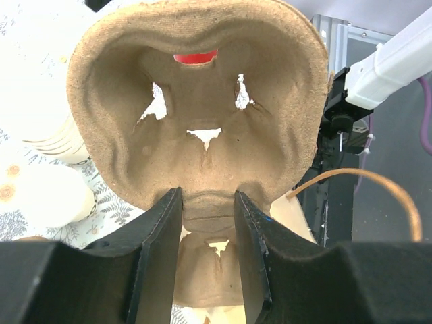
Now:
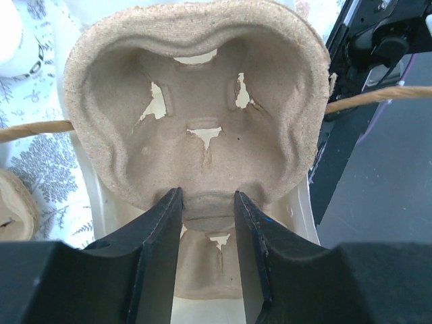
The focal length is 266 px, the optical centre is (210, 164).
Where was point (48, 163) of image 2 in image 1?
hidden
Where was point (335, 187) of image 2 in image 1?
[351, 237]
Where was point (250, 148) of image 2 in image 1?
moved
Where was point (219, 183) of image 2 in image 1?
moved
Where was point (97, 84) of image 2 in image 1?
moved
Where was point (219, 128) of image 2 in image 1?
moved
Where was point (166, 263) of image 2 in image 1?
on the gripper
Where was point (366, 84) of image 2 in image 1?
[342, 143]
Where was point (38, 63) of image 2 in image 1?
[94, 204]
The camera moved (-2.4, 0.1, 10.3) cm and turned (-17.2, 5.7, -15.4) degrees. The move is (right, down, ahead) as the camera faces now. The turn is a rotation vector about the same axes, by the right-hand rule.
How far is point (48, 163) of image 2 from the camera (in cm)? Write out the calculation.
In image 1: hidden, so can't triangulate
Depth ≈ 36.1 cm
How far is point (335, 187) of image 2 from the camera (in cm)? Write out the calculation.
In image 1: (351, 237)
Lens distortion: small
With the camera's turn undone = (351, 237) rotated by (17.2, -5.7, 15.4) degrees = (301, 183)
Disparity in x = 301 - 335 = -34 px
Pixels from centre = 301 - 210 = 91 px
Depth = (focal length * move right - pixels from centre * move ahead) / disparity = (266 * (-2.4) - 91 * 10.3) / (-34) = (-638.4 - 937.3) / (-34) = -1575.7 / (-34) = 46.3 cm
